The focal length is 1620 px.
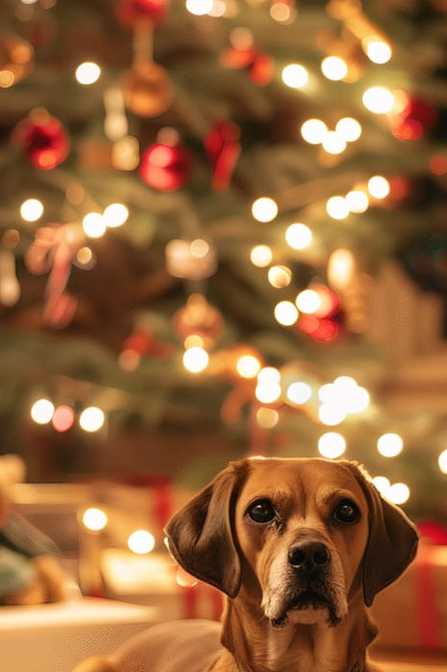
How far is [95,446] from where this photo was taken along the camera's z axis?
5.60 m

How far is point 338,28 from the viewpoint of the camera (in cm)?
475

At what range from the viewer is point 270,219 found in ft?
15.3

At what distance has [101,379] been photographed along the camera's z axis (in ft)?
15.2

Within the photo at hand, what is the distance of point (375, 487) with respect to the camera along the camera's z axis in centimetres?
220

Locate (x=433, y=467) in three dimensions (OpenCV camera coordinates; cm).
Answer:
(58, 37, 450)

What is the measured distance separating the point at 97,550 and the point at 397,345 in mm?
1306

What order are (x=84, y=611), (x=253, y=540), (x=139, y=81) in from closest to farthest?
(x=253, y=540) → (x=84, y=611) → (x=139, y=81)

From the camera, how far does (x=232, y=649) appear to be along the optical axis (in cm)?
216

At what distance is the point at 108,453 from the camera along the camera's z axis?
18.4 ft

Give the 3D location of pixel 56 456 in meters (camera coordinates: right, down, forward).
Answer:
(-0.57, 0.41, 5.56)

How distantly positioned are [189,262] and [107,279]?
69 cm

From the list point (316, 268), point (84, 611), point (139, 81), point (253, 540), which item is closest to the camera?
point (253, 540)

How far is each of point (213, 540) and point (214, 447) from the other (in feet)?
11.1

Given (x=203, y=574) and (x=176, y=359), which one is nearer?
(x=203, y=574)

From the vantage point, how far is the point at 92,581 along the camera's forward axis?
4412 millimetres

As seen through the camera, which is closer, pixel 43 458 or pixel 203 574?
pixel 203 574

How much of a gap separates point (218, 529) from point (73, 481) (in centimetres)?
341

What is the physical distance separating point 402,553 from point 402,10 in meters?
3.18

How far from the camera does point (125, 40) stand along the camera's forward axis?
203 inches

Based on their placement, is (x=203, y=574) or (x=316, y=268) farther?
(x=316, y=268)

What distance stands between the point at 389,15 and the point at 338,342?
3.25 ft

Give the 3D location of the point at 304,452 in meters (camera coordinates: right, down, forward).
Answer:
(0.23, 0.33, 4.60)
